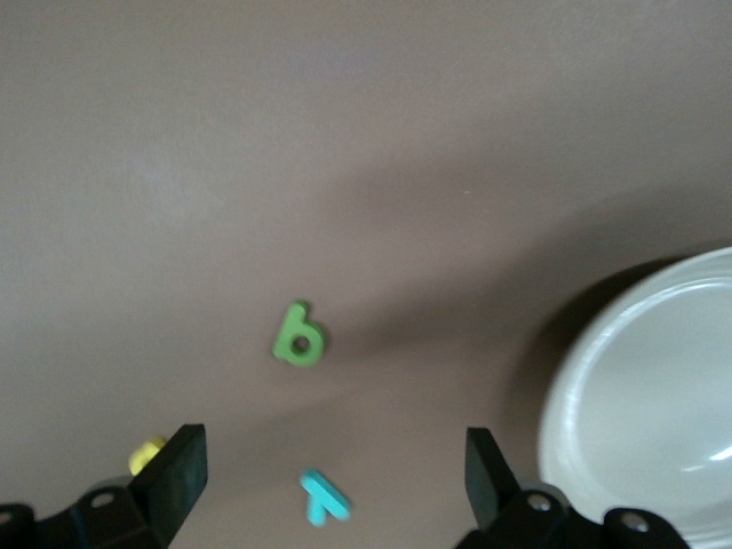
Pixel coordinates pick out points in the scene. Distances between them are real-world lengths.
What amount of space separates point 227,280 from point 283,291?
0.030 meters

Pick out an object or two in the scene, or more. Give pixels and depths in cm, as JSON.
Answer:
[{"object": "beige plate", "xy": [652, 424], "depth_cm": 24.3}]

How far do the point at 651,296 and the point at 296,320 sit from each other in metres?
0.181

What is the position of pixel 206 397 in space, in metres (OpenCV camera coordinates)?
(-0.093, 0.069, 0.251)

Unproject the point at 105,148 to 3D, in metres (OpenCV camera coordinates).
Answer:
(-0.132, -0.065, 0.221)

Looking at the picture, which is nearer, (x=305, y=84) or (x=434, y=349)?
(x=305, y=84)

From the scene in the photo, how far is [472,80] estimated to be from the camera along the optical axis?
0.211 meters

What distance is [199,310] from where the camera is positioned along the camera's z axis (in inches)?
9.43

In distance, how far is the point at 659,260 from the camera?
22.9cm

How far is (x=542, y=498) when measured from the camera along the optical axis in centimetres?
10.4

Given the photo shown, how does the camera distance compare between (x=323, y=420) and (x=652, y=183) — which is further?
(x=323, y=420)

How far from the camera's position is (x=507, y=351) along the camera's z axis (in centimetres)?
24.2

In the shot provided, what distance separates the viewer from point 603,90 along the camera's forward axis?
0.693ft

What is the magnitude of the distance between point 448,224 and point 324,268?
0.224 ft

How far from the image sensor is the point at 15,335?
9.63 inches

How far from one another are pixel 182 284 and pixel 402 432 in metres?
0.148

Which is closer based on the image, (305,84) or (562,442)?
(305,84)

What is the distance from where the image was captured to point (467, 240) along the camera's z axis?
229 millimetres
